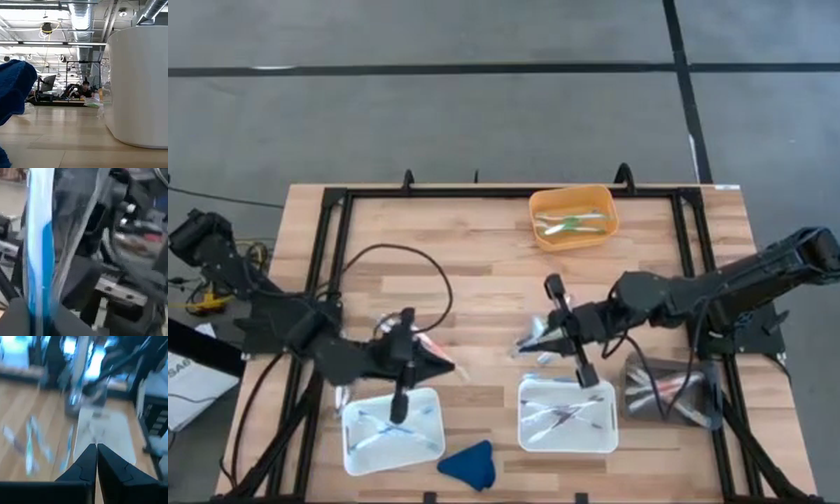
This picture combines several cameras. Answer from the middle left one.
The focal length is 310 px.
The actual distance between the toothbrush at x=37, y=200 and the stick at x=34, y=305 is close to 3.1 centimetres.
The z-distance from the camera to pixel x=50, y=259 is 9.1 centimetres.
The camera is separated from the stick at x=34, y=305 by 9.1 centimetres.
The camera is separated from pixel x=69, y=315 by 9.0 centimetres.
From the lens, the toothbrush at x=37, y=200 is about 8.8 centimetres away.
